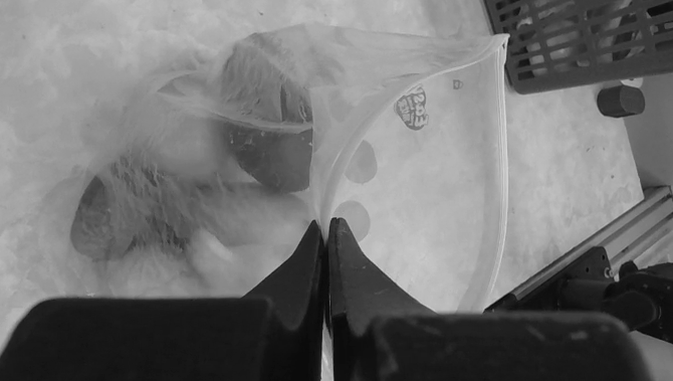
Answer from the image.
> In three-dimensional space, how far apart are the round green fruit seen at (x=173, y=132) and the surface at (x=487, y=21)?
Estimated: 0.410 m.
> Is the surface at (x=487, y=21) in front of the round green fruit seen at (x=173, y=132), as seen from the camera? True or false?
False.
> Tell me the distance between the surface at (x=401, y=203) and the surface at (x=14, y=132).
Somewhere around 0.331 m.
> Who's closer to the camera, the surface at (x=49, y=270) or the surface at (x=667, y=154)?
The surface at (x=49, y=270), by the look of it.
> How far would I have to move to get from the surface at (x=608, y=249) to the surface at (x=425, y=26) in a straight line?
They're about 0.409 m apart.
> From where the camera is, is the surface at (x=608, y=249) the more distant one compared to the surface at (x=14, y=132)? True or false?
True.
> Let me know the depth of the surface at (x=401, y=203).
About 0.445 m.
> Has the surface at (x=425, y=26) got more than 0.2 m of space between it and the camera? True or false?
True.
